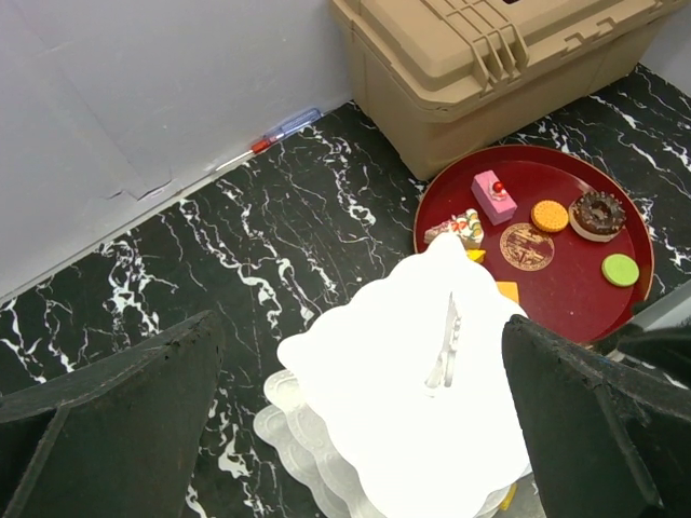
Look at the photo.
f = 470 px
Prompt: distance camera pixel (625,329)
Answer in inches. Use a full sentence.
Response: The range from the camera to pixel (625,329) is 14.5 inches.

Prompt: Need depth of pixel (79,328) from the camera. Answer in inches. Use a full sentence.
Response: From where the picture was taken, pixel (79,328) is about 23.7 inches away.

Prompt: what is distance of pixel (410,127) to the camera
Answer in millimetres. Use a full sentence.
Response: Pixel (410,127) lies at roughly 579 millimetres from the camera.

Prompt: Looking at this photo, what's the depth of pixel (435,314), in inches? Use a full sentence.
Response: Pixel (435,314) has a depth from the camera of 12.0 inches.

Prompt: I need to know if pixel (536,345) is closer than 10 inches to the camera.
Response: Yep

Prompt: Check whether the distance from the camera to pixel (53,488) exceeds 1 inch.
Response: Yep

